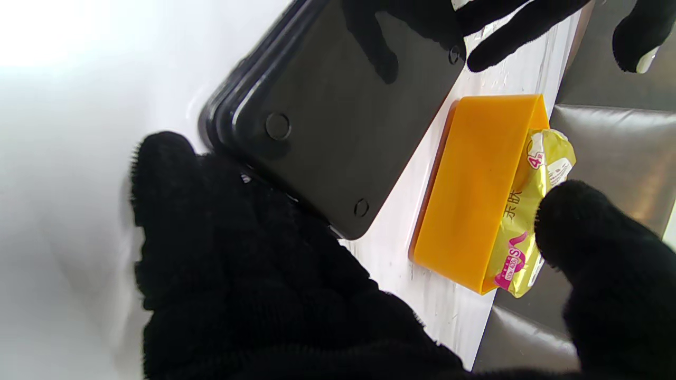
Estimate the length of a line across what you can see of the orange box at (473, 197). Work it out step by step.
Real size ≈ 15.5 cm
Edges: (448, 277), (506, 96)
Size in the image = √((506 - 448)² + (277 - 96)²) = 190 px
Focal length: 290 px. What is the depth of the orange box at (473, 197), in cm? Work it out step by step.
Distance = focal length × real size / size in the image = 290 × 15.5 / 190 = 23.7 cm
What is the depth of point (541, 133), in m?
0.217
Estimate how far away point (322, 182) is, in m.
0.118
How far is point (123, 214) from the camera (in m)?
0.106
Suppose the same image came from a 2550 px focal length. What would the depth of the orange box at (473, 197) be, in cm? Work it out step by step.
Distance = focal length × real size / size in the image = 2550 × 15.5 / 190 = 208.0 cm
